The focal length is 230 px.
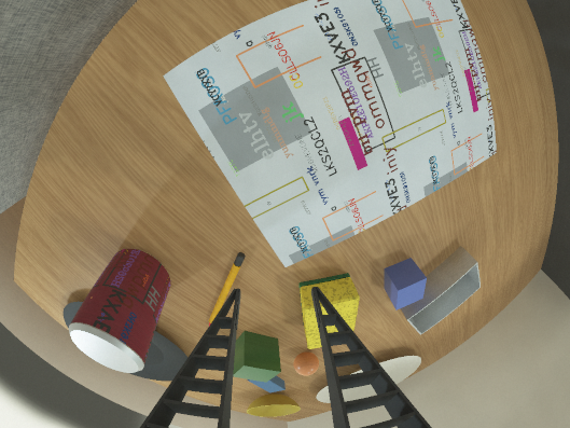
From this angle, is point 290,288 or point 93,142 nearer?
point 93,142

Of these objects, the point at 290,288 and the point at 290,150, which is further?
the point at 290,288

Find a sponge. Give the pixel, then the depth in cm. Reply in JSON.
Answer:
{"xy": [338, 298], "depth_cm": 22.1}

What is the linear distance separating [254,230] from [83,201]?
0.602 feet

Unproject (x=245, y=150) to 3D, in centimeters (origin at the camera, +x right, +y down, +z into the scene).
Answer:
(-3.1, -5.0, 17.8)

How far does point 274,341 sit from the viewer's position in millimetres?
293

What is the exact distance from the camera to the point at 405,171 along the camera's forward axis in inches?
7.93

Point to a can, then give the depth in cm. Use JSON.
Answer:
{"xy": [122, 311], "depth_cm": 14.3}

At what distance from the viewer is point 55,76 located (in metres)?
0.19

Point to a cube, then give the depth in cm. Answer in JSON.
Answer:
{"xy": [404, 282], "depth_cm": 22.9}

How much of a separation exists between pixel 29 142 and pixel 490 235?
0.82 metres

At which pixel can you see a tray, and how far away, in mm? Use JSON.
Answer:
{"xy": [441, 285], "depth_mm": 252}

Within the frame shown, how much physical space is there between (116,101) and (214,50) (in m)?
0.09

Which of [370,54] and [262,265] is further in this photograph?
[262,265]

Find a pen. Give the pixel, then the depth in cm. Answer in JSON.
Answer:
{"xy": [227, 285], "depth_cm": 23.2}

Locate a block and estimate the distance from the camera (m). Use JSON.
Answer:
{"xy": [256, 357], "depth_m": 0.256}

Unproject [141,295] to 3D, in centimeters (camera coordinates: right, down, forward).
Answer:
(-12.4, 7.2, 16.9)

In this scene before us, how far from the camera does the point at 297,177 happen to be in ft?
0.64

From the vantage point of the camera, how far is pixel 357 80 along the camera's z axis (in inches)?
6.28

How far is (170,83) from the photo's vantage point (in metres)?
0.14

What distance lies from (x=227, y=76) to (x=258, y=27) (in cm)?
4.5

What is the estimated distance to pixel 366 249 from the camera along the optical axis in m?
0.24

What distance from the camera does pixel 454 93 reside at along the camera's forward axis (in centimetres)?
16.7
